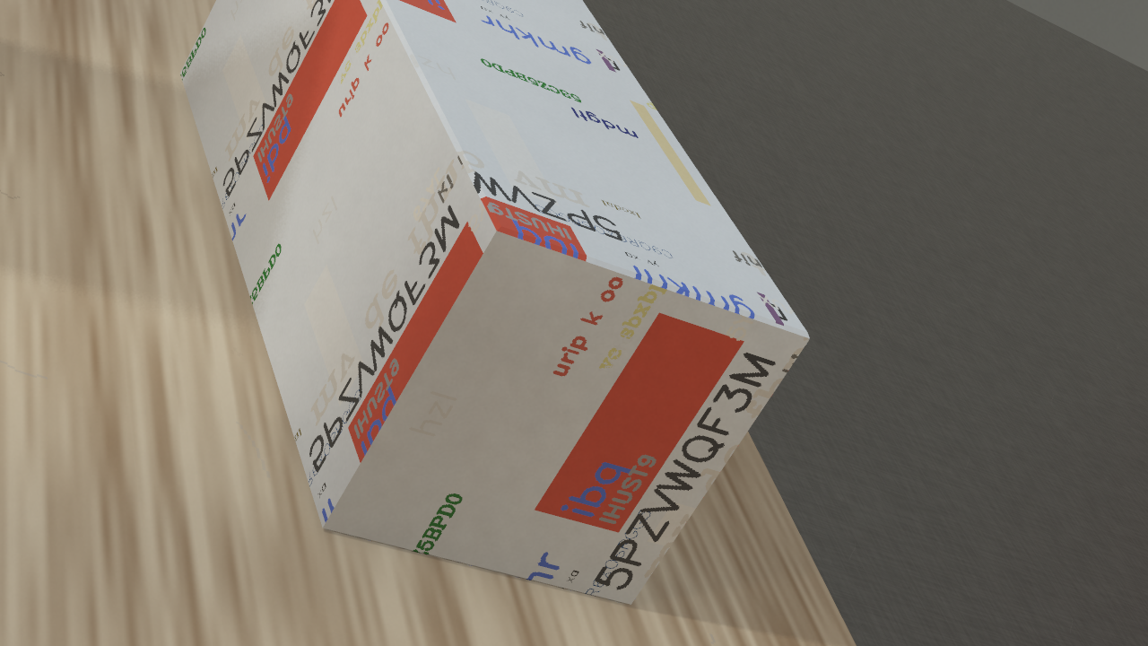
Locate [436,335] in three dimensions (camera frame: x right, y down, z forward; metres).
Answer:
(-0.025, 0.002, 0.382)

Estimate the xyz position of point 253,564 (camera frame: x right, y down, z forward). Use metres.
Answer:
(-0.058, 0.044, 0.380)

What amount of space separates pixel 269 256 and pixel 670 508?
0.11 metres

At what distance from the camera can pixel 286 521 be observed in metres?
0.40

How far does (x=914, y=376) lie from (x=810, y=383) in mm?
268

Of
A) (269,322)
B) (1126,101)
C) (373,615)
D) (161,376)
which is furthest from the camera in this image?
(1126,101)

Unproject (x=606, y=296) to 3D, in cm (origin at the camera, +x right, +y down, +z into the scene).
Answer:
(0.6, -0.5, 38.9)

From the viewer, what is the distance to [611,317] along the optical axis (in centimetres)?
39.2

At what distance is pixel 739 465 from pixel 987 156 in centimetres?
359.7

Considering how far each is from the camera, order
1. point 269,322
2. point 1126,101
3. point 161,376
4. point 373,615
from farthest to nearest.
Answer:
point 1126,101, point 269,322, point 161,376, point 373,615

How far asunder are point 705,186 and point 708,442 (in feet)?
0.21

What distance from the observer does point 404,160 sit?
16.32 inches

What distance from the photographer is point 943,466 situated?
2556 millimetres

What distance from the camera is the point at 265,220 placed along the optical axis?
1.536ft

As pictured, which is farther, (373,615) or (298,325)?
(298,325)

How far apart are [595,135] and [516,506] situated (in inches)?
3.29

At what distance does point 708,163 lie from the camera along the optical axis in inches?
121.29

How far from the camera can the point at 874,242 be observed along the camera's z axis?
317.7 cm

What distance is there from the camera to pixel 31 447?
0.38 m

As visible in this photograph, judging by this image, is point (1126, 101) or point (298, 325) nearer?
point (298, 325)

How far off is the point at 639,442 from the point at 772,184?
9.097 feet

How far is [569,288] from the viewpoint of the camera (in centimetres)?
38.5
